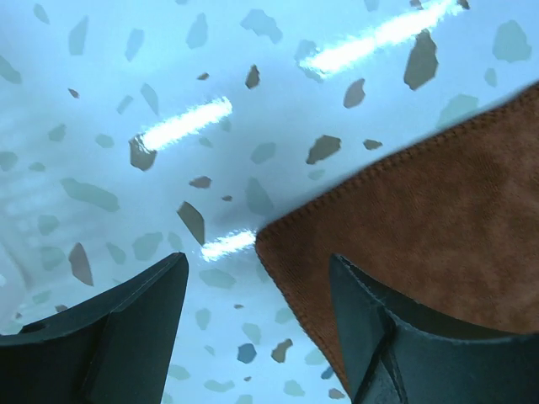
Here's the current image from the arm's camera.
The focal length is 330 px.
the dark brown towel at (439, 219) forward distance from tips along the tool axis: 0.026 meters
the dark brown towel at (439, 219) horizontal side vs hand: right
